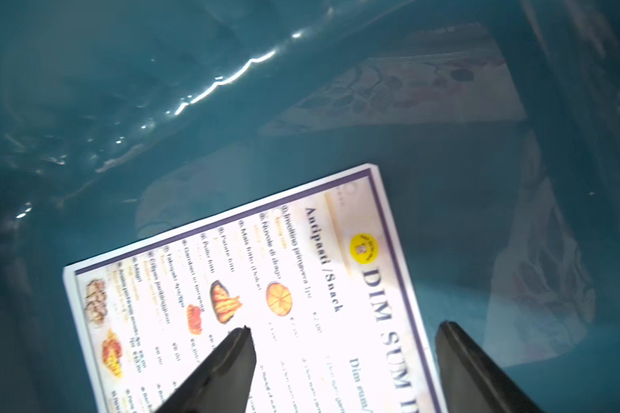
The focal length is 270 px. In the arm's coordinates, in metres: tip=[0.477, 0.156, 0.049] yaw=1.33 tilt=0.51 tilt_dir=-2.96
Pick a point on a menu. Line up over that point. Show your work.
Menu: pixel (292, 267)
Spot straight below the gripper: (361, 304)
Gap right in the picture ≈ -0.035 m
Gap up in the picture ≈ 0.015 m
Picture right, in the arm's axes = (cos(yaw), sin(yaw)) = (cos(1.33), sin(1.33)) = (0.238, 0.971)
Picture up, in the arm's axes = (-sin(yaw), cos(yaw)) = (-0.971, 0.238)
Move = gap right * picture right + gap up * picture up = -0.035 * (0.238, 0.971) + 0.015 * (-0.971, 0.238) = (-0.023, -0.030) m
New position = tip + move = (0.477, 0.156) + (-0.023, -0.030) = (0.454, 0.126) m
Distance to move = sqrt((-0.023)^2 + (-0.030)^2) = 0.038 m
Lined up already (within 0.02 m)? 0.038 >= 0.02, so no
